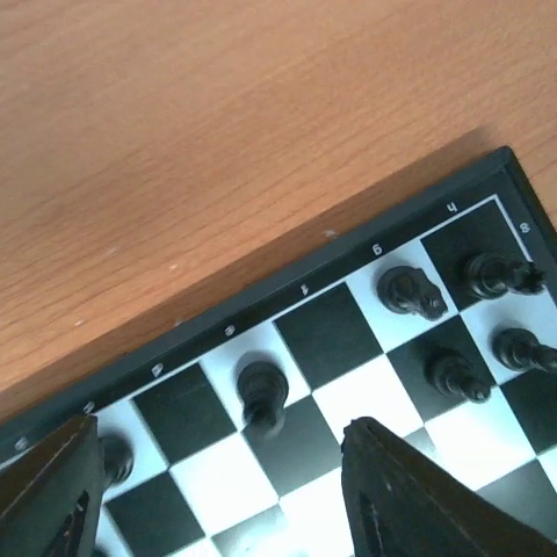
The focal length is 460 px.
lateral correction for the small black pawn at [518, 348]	0.11 m to the right
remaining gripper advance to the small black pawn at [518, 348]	0.07 m
